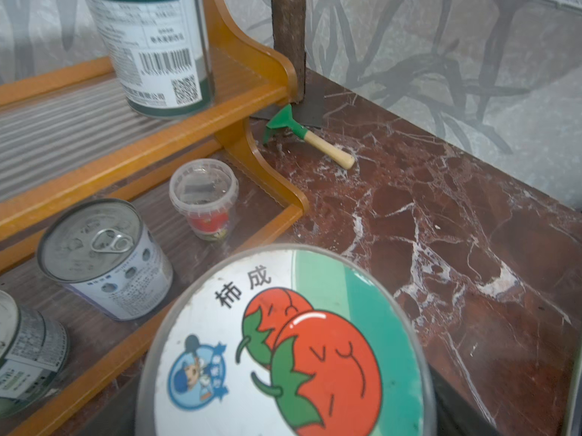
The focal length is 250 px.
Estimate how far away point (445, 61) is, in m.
0.477
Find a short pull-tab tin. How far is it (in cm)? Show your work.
Position in the image: (120, 243)
Edge pixels: (92, 240), (133, 241)
Size in pixels = √((133 - 92)² + (241 - 240)²) = 41 px
Real size ≈ 3.3 cm
Distance from the camera = focal length × real size / size in pixels = 250 × 3.3 / 41 = 20.1 cm
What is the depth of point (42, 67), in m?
0.387
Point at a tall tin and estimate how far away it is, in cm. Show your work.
Position in the image: (154, 36)
Edge pixels: (111, 61), (208, 50)
Size in pixels = √((208 - 111)² + (61 - 50)²) = 98 px
Real size ≈ 6.6 cm
Distance from the camera = focal length × real size / size in pixels = 250 × 6.6 / 98 = 16.8 cm
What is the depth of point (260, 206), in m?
0.356
